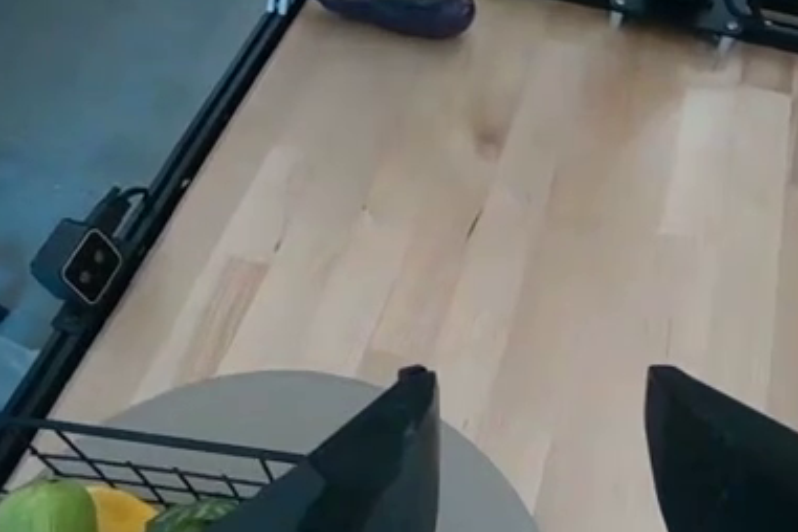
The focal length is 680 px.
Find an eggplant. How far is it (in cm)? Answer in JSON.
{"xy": [401, 9], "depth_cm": 63.0}
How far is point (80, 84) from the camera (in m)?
1.655
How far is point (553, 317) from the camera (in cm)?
50.2
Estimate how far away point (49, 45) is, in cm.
172.2
